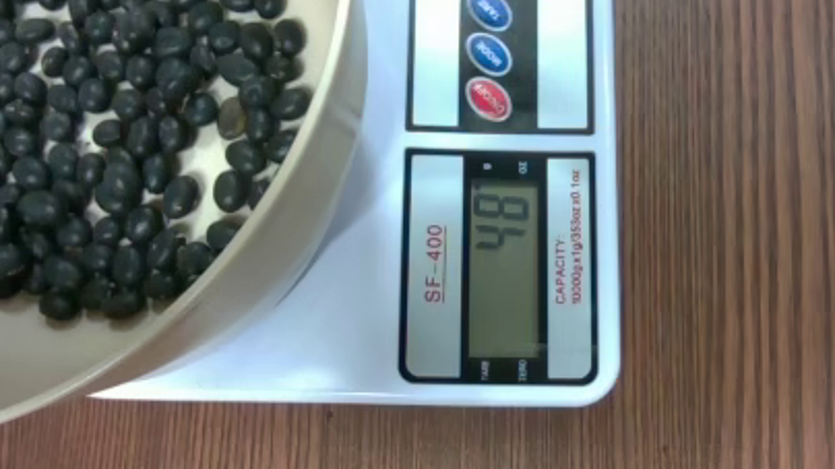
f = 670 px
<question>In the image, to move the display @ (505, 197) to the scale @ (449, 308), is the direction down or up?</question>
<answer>Down</answer>
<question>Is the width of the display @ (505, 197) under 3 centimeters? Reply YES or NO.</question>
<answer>YES</answer>
